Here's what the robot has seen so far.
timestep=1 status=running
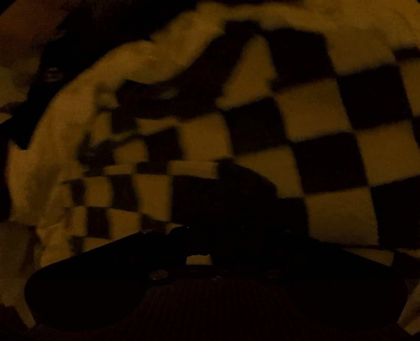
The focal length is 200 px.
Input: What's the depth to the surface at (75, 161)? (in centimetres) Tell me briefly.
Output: 27.7 centimetres.
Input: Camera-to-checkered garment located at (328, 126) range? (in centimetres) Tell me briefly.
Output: Its depth is about 11.4 centimetres.
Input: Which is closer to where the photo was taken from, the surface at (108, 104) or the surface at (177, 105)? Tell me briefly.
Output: The surface at (177, 105).
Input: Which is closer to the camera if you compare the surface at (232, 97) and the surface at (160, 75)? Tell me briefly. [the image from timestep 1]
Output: It's the surface at (232, 97).
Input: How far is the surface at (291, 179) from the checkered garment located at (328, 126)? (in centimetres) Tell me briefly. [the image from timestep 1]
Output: Estimated: 4.6 centimetres.
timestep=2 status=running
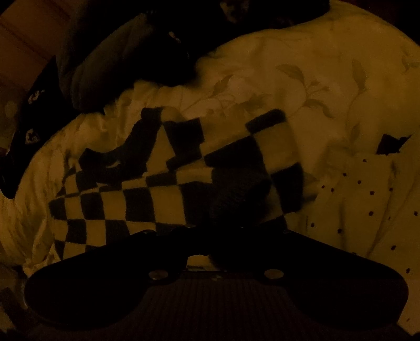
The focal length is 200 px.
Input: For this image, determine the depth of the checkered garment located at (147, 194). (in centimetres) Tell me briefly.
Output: Its depth is about 23.1 centimetres.
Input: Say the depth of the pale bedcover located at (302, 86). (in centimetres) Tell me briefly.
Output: 18.4 centimetres, roughly.
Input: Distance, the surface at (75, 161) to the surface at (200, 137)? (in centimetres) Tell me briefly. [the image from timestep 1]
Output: Somewhere around 25.4 centimetres.
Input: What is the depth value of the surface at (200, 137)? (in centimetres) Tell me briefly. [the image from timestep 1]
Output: It's roughly 17.1 centimetres from the lens.
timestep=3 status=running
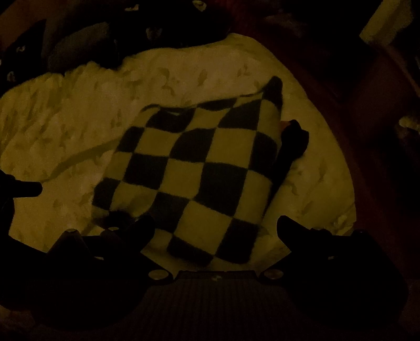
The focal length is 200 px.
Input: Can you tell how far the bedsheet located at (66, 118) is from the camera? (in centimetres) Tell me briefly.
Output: It's roughly 34.3 centimetres from the lens.
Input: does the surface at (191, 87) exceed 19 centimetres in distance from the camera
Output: Yes.
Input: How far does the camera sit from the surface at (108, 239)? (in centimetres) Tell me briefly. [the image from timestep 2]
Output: 25.0 centimetres from the camera.
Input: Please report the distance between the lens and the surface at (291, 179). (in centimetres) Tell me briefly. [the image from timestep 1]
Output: Roughly 12.9 centimetres.
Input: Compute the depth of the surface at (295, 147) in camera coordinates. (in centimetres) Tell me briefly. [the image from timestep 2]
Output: 17.1 centimetres, roughly.
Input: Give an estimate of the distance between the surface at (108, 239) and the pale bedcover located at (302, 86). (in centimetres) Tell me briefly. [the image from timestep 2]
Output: 32.6 centimetres or so.
